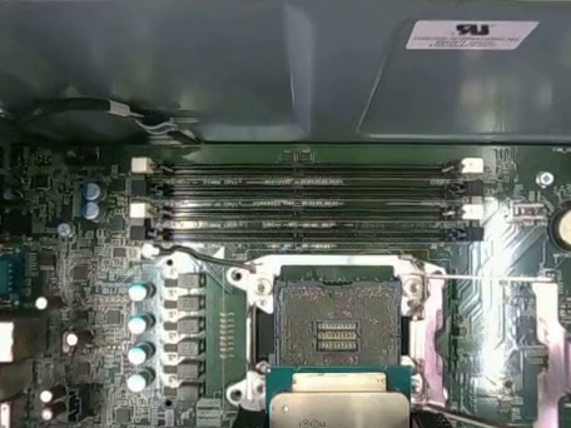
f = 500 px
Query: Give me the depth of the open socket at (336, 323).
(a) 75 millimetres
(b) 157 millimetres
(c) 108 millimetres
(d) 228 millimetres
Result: d
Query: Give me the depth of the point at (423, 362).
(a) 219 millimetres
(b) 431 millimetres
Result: a
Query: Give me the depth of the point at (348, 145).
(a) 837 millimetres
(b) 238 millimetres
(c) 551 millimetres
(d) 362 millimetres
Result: b
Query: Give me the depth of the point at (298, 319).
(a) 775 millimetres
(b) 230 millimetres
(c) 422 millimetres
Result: b
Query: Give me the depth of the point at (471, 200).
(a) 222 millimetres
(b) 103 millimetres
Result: a
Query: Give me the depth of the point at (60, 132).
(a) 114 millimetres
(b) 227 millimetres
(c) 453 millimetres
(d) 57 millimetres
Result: b
